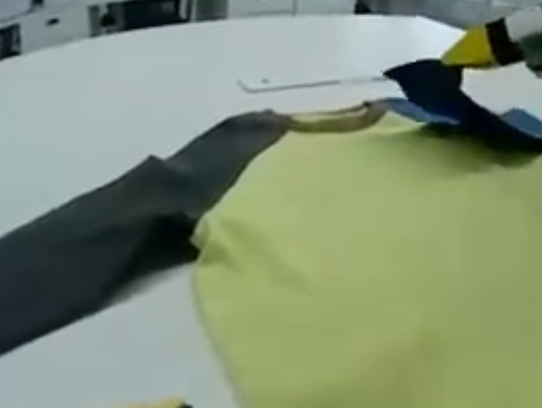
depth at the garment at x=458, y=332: 8.1 inches.
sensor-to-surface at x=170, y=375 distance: 7.9 inches.
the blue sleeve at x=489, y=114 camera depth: 15.2 inches.
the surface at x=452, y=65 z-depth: 13.2 inches.
